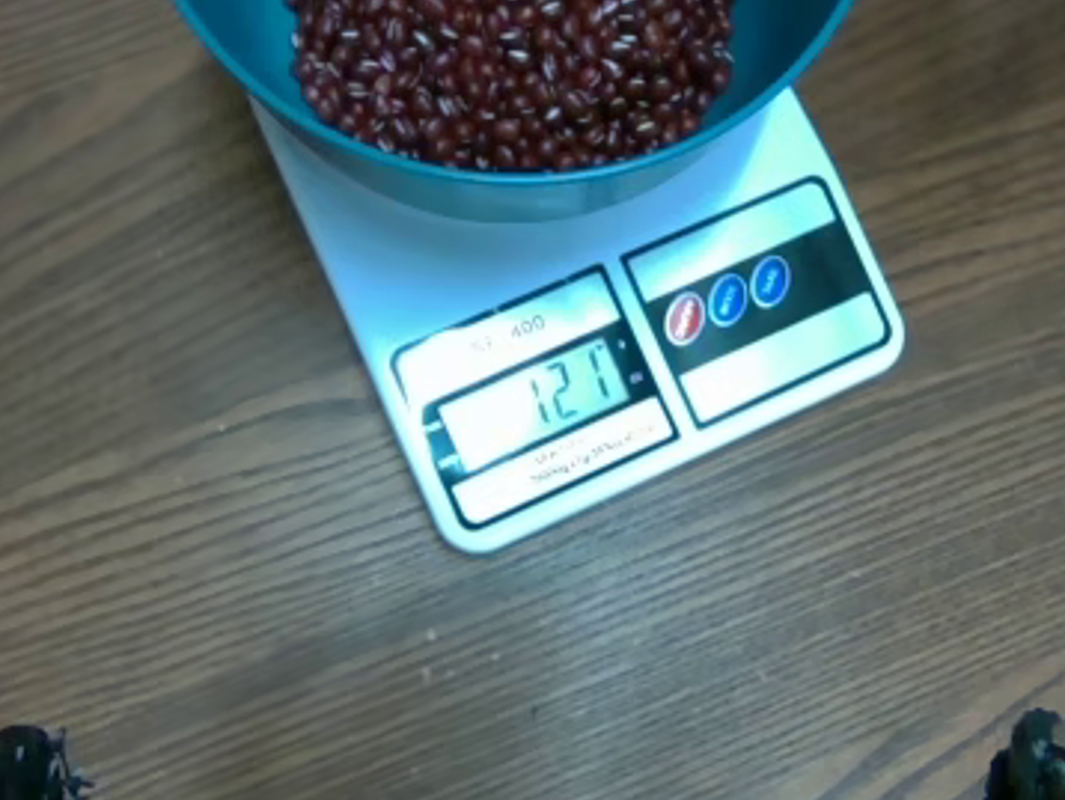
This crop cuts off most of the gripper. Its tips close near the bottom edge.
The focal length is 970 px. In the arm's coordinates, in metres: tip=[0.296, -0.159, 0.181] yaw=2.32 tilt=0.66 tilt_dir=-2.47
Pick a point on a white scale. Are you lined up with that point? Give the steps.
White scale: pixel (587, 346)
Spot straight below the gripper: (493, 692)
Gap right in the picture ≈ 0.024 m
Gap up in the picture ≈ 0.098 m
Picture right, in the arm's axes = (cos(yaw), sin(yaw)) = (cos(2.32), sin(2.32)) = (-0.681, 0.732)
Picture up, in the arm's axes = (-sin(yaw), cos(yaw)) = (-0.732, -0.681)
Move = gap right × picture right + gap up × picture up = 0.024 × (-0.681, 0.732) + 0.098 × (-0.732, -0.681) = (-0.088, -0.049) m
New position = tip + move = (0.296, -0.159) + (-0.088, -0.049) = (0.208, -0.208) m
Distance to move = √((-0.088)² + (-0.049)²) = 0.101 m
Lined up (within 0.02 m)? 0.101 ≥ 0.02, so no
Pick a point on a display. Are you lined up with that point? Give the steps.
Display: pixel (542, 400)
Spot straight below the gripper: (493, 692)
Gap right in the picture ≈ 0.012 m
Gap up in the picture ≈ 0.082 m
Picture right, in the arm's axes = (cos(yaw), sin(yaw)) = (cos(2.32), sin(2.32)) = (-0.681, 0.732)
Picture up, in the arm's axes = (-sin(yaw), cos(yaw)) = (-0.732, -0.681)
Move = gap right × picture right + gap up × picture up = 0.012 × (-0.681, 0.732) + 0.082 × (-0.732, -0.681) = (-0.068, -0.047) m
New position = tip + move = (0.296, -0.159) + (-0.068, -0.047) = (0.228, -0.206) m
Distance to move = √((-0.068)² + (-0.047)²) = 0.083 m
Lined up (within 0.02 m)? 0.083 ≥ 0.02, so no
